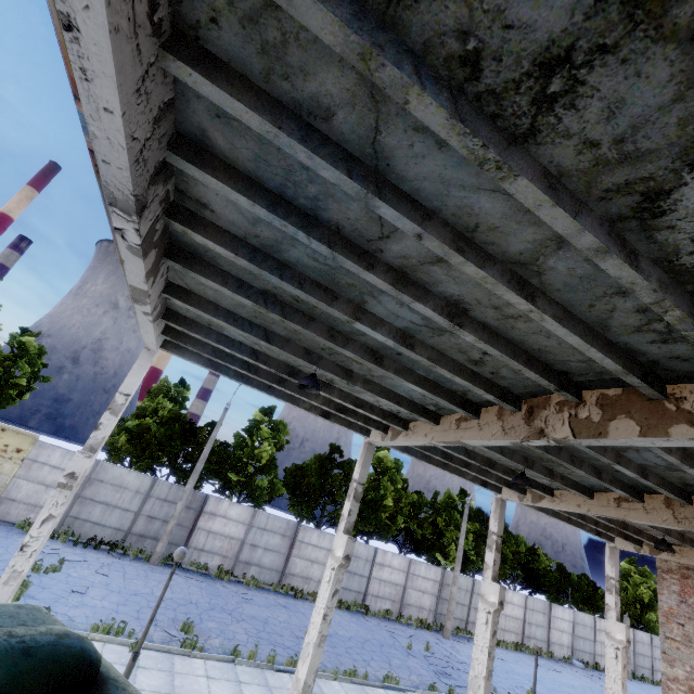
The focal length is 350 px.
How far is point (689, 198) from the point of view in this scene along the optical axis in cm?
254

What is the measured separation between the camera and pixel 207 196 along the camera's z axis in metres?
4.40

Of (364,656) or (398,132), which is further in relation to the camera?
(364,656)

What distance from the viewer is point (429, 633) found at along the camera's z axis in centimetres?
2277

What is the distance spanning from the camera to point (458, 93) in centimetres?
240

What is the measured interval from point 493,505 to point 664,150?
44.3 ft

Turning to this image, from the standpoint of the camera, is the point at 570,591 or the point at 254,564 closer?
the point at 254,564

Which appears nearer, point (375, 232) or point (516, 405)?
point (375, 232)

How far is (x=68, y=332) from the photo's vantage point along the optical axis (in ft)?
242

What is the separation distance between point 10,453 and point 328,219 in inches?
867

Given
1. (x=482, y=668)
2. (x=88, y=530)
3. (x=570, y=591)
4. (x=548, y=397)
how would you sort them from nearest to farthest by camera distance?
(x=548, y=397) < (x=482, y=668) < (x=88, y=530) < (x=570, y=591)

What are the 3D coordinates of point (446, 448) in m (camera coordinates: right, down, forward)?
(2.84, 2.90, 9.93)

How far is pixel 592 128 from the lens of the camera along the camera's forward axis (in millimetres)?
2348

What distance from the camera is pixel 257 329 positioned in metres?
7.03

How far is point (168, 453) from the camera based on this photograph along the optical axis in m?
21.9

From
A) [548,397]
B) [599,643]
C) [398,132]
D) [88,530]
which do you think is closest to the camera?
[398,132]

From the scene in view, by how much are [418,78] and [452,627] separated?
3267 cm

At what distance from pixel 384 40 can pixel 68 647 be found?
493 centimetres

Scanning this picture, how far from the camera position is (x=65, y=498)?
24.4 ft

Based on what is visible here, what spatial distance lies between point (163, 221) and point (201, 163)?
50.2 inches

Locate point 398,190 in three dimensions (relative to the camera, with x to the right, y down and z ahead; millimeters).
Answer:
(495, -1506, 3334)

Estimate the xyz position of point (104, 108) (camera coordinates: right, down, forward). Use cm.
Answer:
(-179, -176, 256)

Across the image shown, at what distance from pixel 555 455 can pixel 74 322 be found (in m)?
92.8
